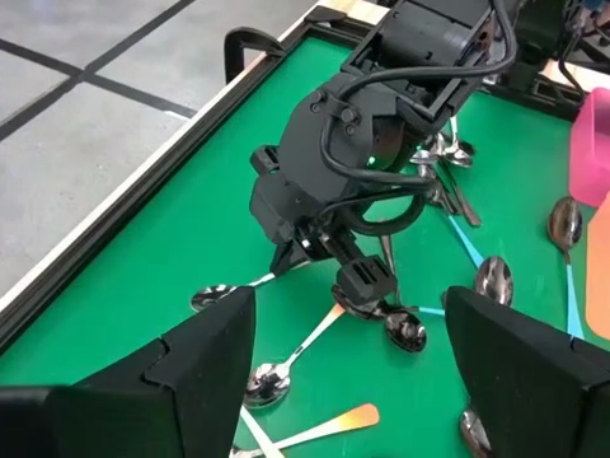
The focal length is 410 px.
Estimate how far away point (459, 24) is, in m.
0.264
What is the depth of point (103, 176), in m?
1.550
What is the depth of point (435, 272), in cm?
44.7
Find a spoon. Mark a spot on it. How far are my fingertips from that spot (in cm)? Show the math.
Where the fingertips would meet: pixel (352, 305), depth: about 11.0 cm
Spoon: pixel (268, 381), depth: about 35.3 cm
Ahead = object depth - fingertip depth = 35.3 - 11.0 = 24.3 cm
Right of the fingertips: about -4.9 cm
Down from the fingertips: about 10.8 cm
Distance = sqrt(ahead^2 + right^2 + down^2) = sqrt(24.3^2 + (-4.9)^2 + 10.8^2) = 27.0 cm
